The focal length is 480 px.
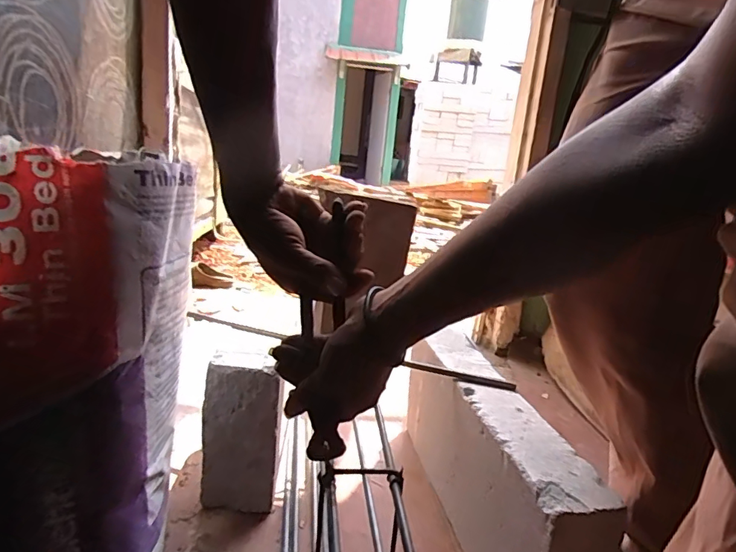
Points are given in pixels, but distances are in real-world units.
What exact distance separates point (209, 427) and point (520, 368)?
0.804 m

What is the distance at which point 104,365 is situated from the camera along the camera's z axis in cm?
41.4

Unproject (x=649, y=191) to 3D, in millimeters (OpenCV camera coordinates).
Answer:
(260, -78, 444)

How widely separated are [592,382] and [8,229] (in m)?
0.535

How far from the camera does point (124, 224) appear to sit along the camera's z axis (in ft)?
1.392

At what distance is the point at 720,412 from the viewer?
217 millimetres

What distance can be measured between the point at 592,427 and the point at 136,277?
90.2cm

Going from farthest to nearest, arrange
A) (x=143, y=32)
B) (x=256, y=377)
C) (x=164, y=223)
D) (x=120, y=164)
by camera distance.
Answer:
(x=143, y=32) > (x=256, y=377) > (x=164, y=223) > (x=120, y=164)

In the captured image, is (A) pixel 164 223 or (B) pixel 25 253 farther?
(A) pixel 164 223

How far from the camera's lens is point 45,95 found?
26.42 inches

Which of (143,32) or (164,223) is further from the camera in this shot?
(143,32)

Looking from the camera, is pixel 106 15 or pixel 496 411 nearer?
pixel 496 411

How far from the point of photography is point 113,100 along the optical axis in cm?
89.2

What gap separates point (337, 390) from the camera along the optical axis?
0.431m

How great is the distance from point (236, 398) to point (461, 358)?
1.032ft

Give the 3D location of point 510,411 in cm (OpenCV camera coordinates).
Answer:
(17.1, 16.4, 57.8)

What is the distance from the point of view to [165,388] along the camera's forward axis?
1.656 ft

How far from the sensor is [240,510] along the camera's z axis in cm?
66.3

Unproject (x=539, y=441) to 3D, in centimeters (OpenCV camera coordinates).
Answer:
(18.6, 17.9, 52.0)

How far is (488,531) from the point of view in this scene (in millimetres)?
555

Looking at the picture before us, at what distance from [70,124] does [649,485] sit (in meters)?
0.903

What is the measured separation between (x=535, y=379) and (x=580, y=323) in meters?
0.759

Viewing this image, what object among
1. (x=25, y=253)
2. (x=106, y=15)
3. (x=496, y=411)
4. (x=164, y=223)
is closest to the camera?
(x=25, y=253)
